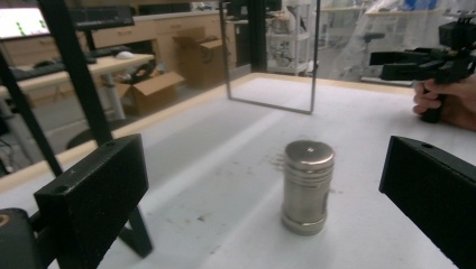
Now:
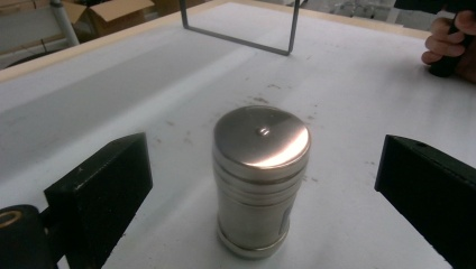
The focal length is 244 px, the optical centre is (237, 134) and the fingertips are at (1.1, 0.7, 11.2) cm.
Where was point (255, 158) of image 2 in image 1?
[307, 160]
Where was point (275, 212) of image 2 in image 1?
[319, 193]
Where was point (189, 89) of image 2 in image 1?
[242, 140]
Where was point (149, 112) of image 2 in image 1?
[219, 156]
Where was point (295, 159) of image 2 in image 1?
[327, 160]
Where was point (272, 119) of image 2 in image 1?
[313, 144]
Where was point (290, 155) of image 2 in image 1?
[324, 159]
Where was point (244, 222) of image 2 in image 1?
[302, 201]
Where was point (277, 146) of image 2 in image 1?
[317, 155]
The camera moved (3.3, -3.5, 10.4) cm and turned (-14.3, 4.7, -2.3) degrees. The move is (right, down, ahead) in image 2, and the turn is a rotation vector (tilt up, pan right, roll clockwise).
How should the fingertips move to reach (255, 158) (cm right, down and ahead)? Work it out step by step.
In image 1: (307, 160)
Lens distortion: small
Corrected for the turn = (307, 160) rotated by (14.3, -4.7, 2.3) degrees = (286, 101)
Shift in y = 101 - 158 = -57 px
Pixels from centre = 101 - 134 = -33 px
Depth = (focal length × move down - pixels from centre × move ahead) / shift = (244 × (-3.5) - (-33) × 10.4) / (-57) = (-854 - (-343.2)) / (-57) = -510.8 / (-57) = 9.0 cm
Right of the camera = (x - centre x) × depth / focal length = (255 - 237) × 9.0 / 244 = 0.7 cm
Down from the camera = (y - centre y) × depth / focal length = (158 - 134) × 9.0 / 244 = 0.9 cm
Offset = (right, down, depth) - fingertips = (0.7, 0.9, 9.0) - (1.1, 0.7, 11.2) = (-0.4, 0.2, -2.2) cm
Would closing now pinch that exact spot? yes
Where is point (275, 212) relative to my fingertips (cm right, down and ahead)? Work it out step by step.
In image 1: (319, 193)
Lens distortion: small
Corrected for the turn = (319, 193) rotated by (14.3, -4.7, 2.3) degrees = (294, 133)
Shift in y = 133 - 212 = -79 px
Pixels from centre = 133 - 134 = -1 px
Depth = (focal length × move down - pixels from centre × move ahead) / shift = (244 × (-3.5) - (-1) × 10.4) / (-79) = (-854 - (-10.4)) / (-79) = -843.6 / (-79) = 10.7 cm
Right of the camera = (x - centre x) × depth / focal length = (275 - 237) × 10.7 / 244 = 1.7 cm
Down from the camera = (y - centre y) × depth / focal length = (212 - 134) × 10.7 / 244 = 3.4 cm
Offset = (right, down, depth) - fingertips = (1.7, 3.4, 10.7) - (1.1, 0.7, 11.2) = (0.6, 2.7, -0.5) cm
Would closing now pinch that exact spot? no
